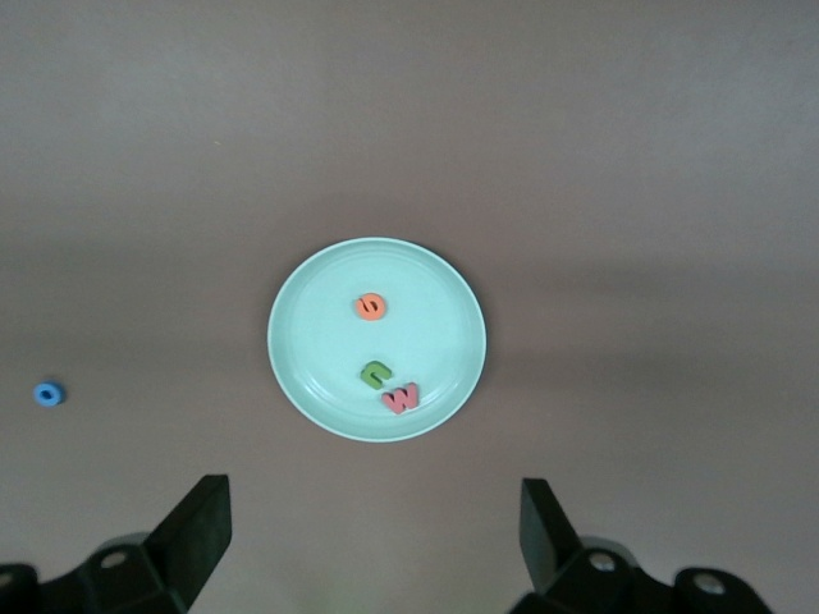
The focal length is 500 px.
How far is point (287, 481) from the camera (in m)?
0.525
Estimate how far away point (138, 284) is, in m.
0.466
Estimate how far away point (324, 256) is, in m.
0.432
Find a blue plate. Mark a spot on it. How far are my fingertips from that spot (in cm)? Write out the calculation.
Where the fingertips would meet: pixel (379, 489), depth ≈ 16.4 cm
Blue plate: pixel (428, 338), depth ≈ 46.8 cm
Forward = object depth − fingertip depth = 46.8 − 16.4 = 30.4 cm
Right of the fingertips ≈ 2.5 cm
Down from the fingertips ≈ -3.2 cm
Total distance = √(forward² + right² + down²) = √(30.4² + 2.5² + (-3.2)²) = 30.7 cm
